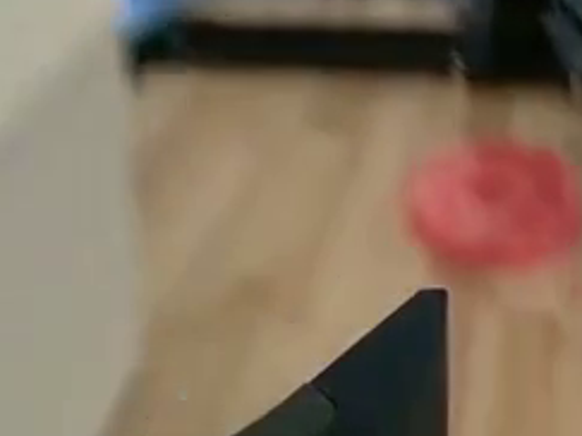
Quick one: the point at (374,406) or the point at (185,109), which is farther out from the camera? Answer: The point at (185,109)
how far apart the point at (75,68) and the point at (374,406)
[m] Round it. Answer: 0.26 m
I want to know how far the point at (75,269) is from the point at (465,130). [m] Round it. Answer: 0.37 m
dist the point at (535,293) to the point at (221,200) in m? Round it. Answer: 0.25 m
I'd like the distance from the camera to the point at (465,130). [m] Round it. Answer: 0.63 m
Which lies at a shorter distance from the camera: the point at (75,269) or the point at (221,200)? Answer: The point at (75,269)
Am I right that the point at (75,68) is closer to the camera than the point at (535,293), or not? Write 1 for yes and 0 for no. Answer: 1
